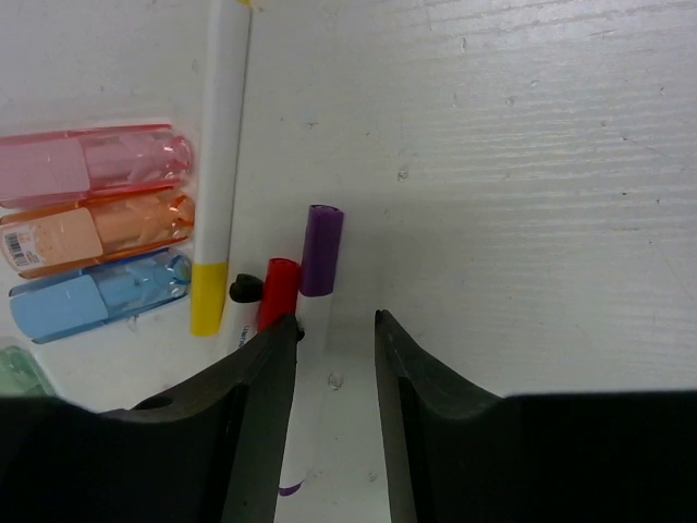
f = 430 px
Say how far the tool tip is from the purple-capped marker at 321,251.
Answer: Around 24 mm.
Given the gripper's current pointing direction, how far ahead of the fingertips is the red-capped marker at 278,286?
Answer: Around 13 mm.
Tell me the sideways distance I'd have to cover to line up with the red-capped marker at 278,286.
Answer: 21 mm left.
